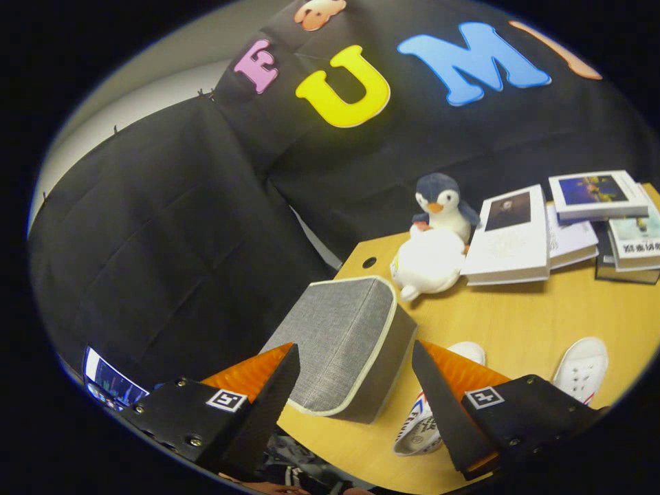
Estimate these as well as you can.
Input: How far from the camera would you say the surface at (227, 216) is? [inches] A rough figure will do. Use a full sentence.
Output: The range from the camera to the surface at (227, 216) is 40 in.
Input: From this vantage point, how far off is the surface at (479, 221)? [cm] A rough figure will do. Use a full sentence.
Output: In camera coordinates, the surface at (479, 221) has a depth of 42 cm.
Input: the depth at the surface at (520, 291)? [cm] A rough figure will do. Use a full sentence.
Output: In camera coordinates, the surface at (520, 291) has a depth of 30 cm.
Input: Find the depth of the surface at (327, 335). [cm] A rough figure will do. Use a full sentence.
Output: The camera is separated from the surface at (327, 335) by 31 cm.
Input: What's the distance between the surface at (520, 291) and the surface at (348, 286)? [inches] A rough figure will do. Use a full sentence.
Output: The straight-line distance between the surface at (520, 291) and the surface at (348, 286) is 13 in.
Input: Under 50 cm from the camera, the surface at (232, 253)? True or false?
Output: false
